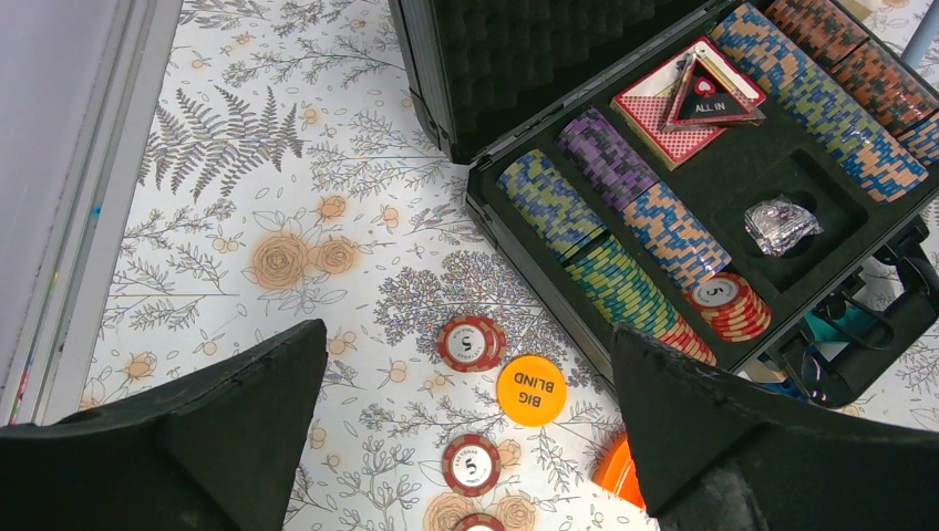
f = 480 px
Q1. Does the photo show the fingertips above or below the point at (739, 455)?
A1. above

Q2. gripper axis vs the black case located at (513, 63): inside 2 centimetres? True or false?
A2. false

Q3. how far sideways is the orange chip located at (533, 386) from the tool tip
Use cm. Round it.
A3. 5 centimetres to the right

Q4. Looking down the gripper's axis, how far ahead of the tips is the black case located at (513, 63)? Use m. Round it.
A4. around 0.21 metres

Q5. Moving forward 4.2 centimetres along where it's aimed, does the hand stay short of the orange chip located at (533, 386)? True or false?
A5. true

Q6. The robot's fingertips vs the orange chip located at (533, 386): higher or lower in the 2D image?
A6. higher

